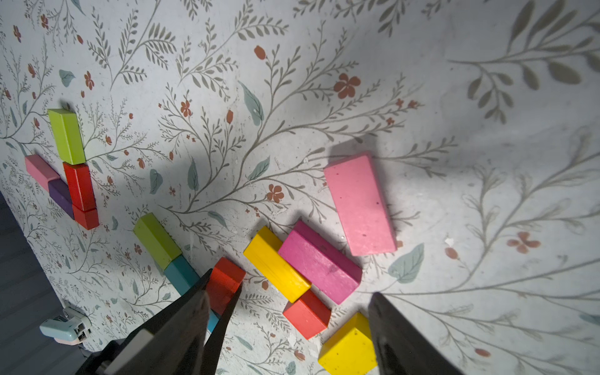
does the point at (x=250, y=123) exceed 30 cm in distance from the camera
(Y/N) N
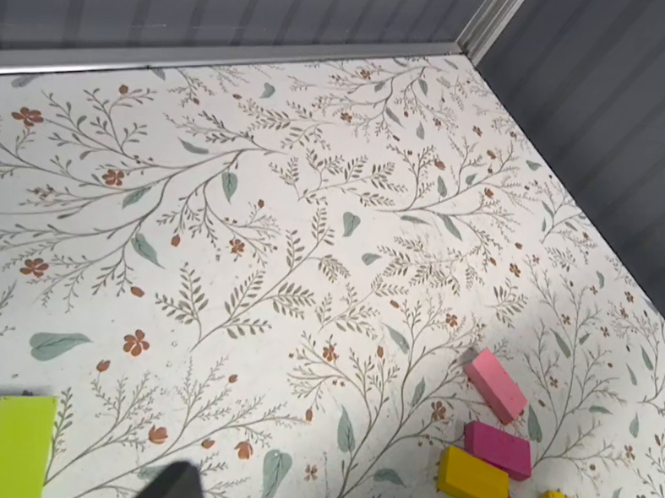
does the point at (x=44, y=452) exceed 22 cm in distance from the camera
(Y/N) Y
